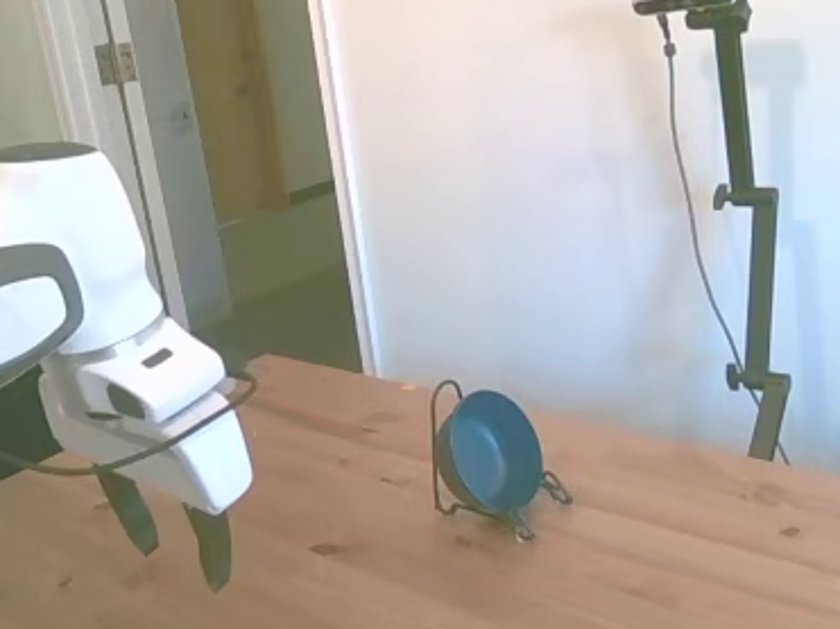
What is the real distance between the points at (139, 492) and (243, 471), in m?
0.15
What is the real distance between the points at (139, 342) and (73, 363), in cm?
4.3
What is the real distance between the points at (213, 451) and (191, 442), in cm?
1.9
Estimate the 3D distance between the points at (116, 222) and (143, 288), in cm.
5.3
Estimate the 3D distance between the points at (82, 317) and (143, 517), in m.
0.24
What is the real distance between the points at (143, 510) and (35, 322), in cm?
25.5
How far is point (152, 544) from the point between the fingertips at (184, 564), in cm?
4.0
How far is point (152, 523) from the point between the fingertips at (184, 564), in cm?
4.6
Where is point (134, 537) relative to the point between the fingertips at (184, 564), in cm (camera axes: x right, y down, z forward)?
-4.2, -1.9, 0.9
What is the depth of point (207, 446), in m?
0.59
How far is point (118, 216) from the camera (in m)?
0.58
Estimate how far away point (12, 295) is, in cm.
51.8
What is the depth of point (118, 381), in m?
0.58
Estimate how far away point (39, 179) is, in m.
0.55
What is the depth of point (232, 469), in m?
0.60
